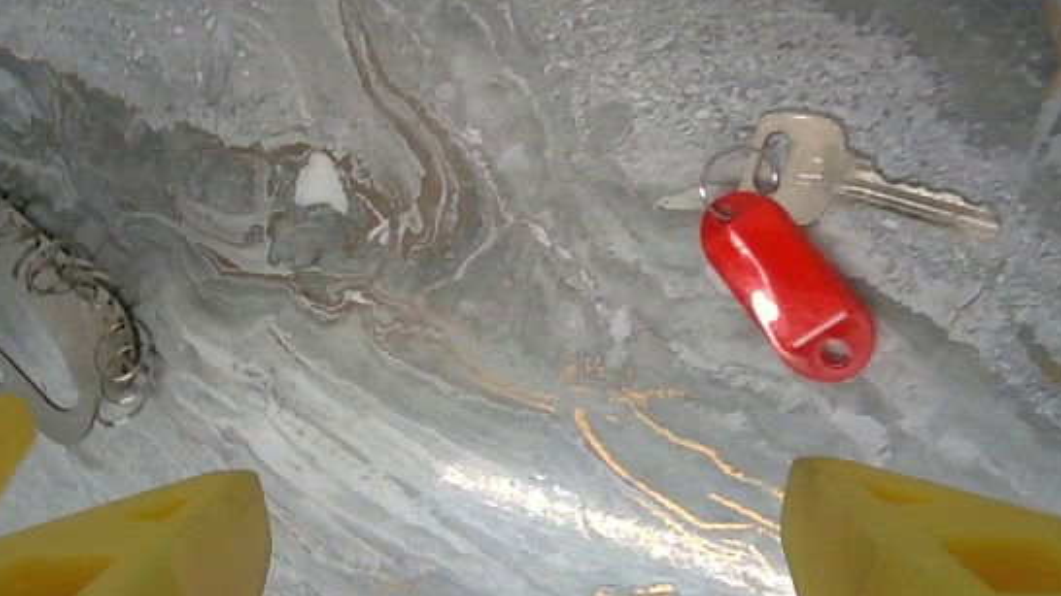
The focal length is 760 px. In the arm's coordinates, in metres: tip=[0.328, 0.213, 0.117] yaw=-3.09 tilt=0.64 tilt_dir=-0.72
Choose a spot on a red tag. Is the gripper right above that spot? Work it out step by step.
Red tag: at (787, 284)
Where the gripper would land: (720, 350)
Gap right in the picture ≈ 0.017 m
Gap up in the picture ≈ 0.017 m
Picture right, in the arm's axes = (cos(yaw), sin(yaw)) = (cos(-3.09), sin(-3.09)) = (-0.999, -0.052)
Picture up, in the arm's axes = (-sin(yaw), cos(yaw)) = (0.052, -0.999)
Move = gap right × picture right + gap up × picture up = 0.017 × (-0.999, -0.052) + 0.017 × (0.052, -0.999) = (-0.016, -0.018) m
Goal = tip + move = (0.328, 0.213) + (-0.016, -0.018) = (0.312, 0.195) m
Distance to move = √((-0.016)² + (-0.018)²) = 0.024 m
Lined up (within 0.02 m)? 0.024 ≥ 0.02, so no
